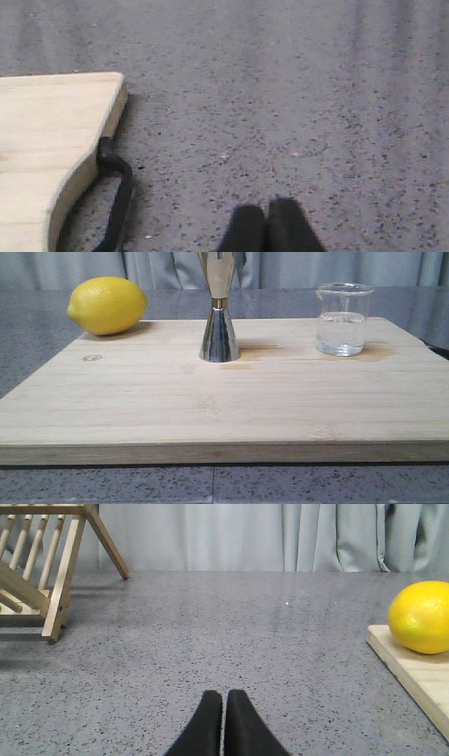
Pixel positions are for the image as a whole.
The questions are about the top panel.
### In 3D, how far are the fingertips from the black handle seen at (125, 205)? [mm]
164mm in a straight line.

